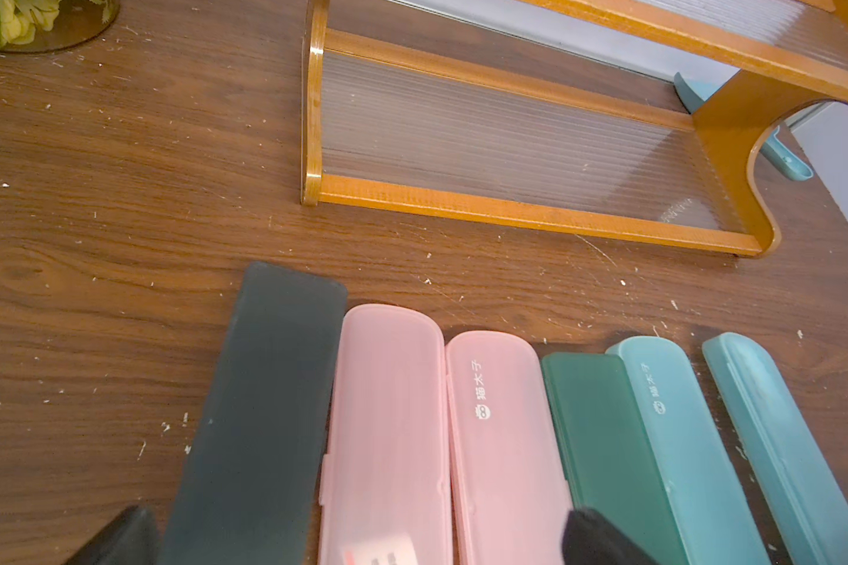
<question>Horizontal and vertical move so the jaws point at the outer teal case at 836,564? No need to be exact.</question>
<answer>right 0.35 m / down 0.22 m</answer>
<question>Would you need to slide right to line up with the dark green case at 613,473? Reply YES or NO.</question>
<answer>YES</answer>
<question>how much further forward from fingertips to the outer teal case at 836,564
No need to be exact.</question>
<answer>around 0.11 m</answer>
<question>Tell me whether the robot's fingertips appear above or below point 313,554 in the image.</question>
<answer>above</answer>
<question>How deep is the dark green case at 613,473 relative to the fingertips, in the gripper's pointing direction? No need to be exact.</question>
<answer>around 0.12 m</answer>
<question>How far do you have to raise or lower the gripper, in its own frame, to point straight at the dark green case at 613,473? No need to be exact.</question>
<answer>down 0.14 m</answer>
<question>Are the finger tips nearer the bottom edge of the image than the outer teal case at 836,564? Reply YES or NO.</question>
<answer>NO</answer>
